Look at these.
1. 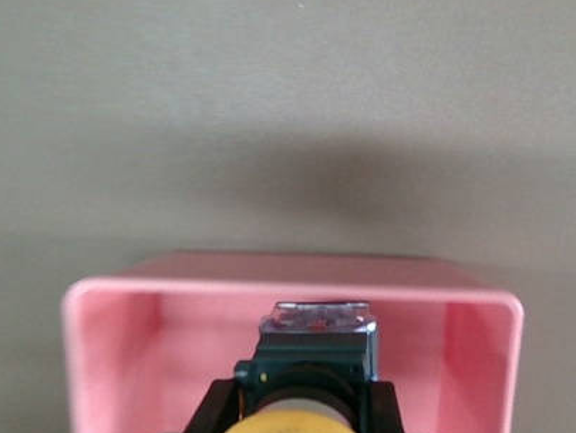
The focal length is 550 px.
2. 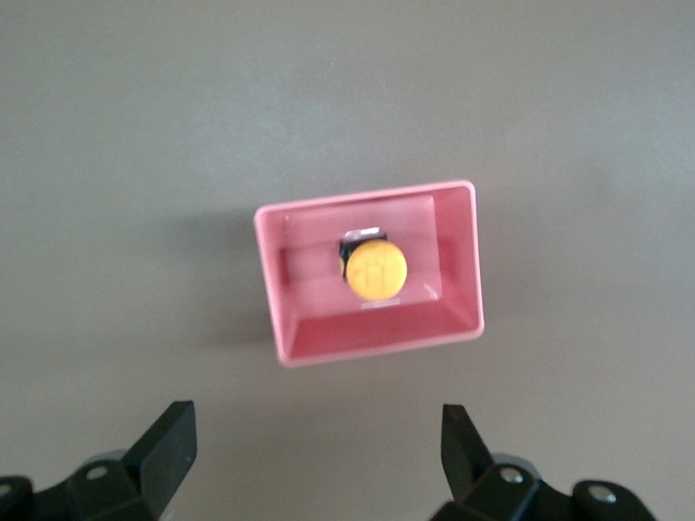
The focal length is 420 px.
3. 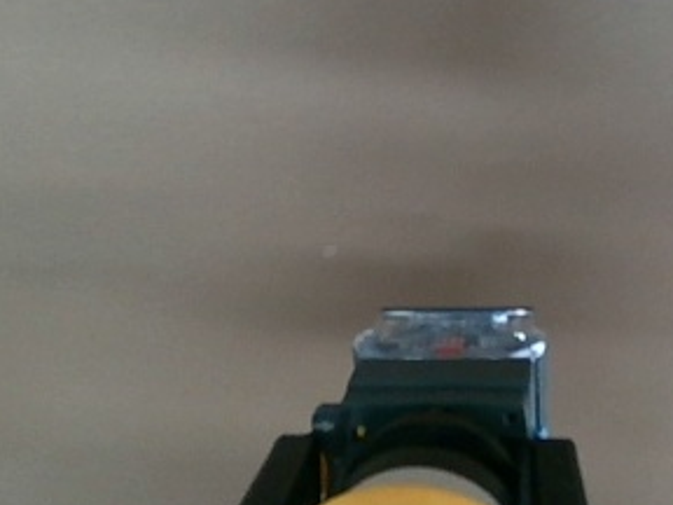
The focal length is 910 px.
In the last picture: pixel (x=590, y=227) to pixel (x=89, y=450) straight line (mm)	183
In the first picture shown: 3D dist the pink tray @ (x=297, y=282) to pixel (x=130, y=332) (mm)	74
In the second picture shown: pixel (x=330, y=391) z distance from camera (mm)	365
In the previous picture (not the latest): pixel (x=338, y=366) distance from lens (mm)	362
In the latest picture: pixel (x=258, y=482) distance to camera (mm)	149
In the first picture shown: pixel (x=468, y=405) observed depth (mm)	208
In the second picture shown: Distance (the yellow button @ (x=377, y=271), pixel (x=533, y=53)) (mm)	225
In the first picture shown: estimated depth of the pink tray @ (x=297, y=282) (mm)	183
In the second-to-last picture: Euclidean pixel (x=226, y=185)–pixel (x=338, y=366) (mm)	176
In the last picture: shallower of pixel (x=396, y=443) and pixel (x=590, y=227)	pixel (x=396, y=443)
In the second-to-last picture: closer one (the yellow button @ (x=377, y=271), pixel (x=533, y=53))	yellow button @ (x=377, y=271)
